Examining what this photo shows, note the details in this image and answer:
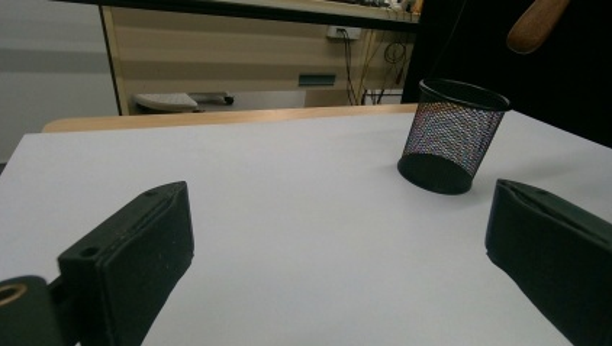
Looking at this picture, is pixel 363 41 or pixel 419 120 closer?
pixel 419 120

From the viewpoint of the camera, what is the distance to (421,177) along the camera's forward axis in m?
0.331

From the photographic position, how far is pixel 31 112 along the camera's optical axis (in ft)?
3.636

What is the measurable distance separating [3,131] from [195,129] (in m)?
1.175

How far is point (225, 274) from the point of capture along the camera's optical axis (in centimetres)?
20.4

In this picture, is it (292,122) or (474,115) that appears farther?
(292,122)

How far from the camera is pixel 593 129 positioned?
0.870 meters

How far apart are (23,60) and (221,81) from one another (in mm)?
675

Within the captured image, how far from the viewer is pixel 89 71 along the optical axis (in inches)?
44.70

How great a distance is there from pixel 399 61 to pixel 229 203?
1.690 m

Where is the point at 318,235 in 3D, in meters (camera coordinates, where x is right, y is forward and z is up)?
(0.010, 0.248, -0.049)

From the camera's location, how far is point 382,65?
1.692 meters

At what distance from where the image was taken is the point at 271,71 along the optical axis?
58.91 inches

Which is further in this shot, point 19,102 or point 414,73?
point 414,73

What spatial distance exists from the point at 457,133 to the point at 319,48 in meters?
1.340

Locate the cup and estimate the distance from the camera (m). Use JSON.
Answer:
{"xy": [451, 138], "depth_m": 0.301}

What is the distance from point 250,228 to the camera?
0.246m

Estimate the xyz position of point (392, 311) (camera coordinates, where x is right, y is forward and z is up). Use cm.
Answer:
(5.4, 19.5, -8.7)
